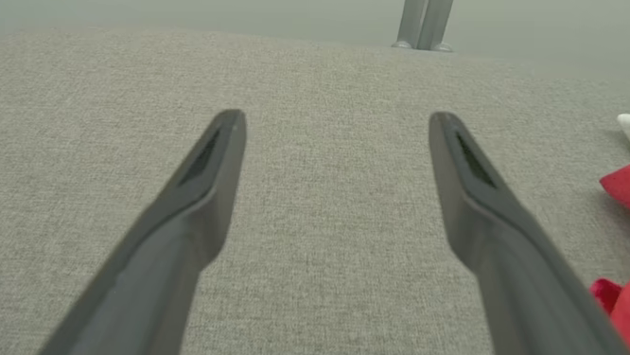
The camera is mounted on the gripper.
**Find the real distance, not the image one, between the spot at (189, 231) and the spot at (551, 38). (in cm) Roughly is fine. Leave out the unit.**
82

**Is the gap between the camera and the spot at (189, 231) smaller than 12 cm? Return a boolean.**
true

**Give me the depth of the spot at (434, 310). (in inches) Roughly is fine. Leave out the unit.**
9

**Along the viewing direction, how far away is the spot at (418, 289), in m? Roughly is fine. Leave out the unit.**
0.22

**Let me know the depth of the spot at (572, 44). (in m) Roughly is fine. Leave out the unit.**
0.75

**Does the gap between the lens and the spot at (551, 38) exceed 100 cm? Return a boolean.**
false

